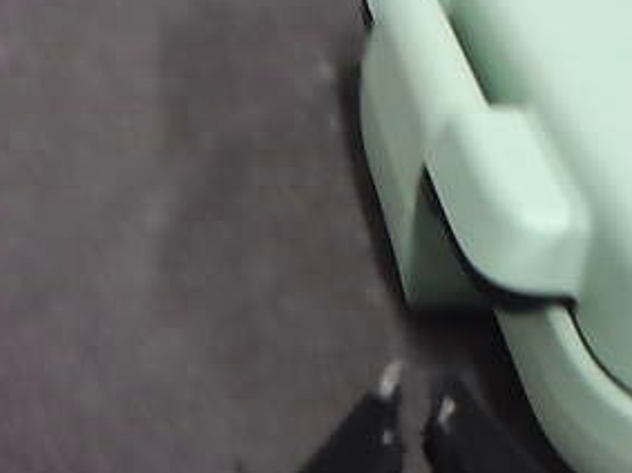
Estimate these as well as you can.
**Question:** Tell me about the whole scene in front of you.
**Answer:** A pale mint-green object with rounded edges fills the right side of my view, with a blocky latch or handle-like part on its side. It rests on a plain, dark greyish-brown surface. The dark tips of my gripper show at the bottom, and the picture is rather blurry.

**Question:** What depth does the camera see the point at x=389, y=458 at, in centimeters? A rough figure will do.
**Answer:** Its depth is about 10 centimetres.

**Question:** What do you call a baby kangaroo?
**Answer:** A joey

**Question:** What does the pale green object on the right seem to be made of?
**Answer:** Smooth, hard plastic

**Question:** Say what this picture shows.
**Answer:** It shows a blurry close-up of a pale green, rounded object on a dark greyish surface, with my dark gripper tips at the bottom edge.

**Question:** distance from camera to the point at x=389, y=23, in centimeters? A rough figure will do.
**Answer:** I'd estimate 32 centimetres.

**Question:** how far away is the grey counter at x=23, y=213 from the camera in this shot
Report lengths in centimeters. A rough figure will do.
**Answer:** I'd estimate 32 centimetres.

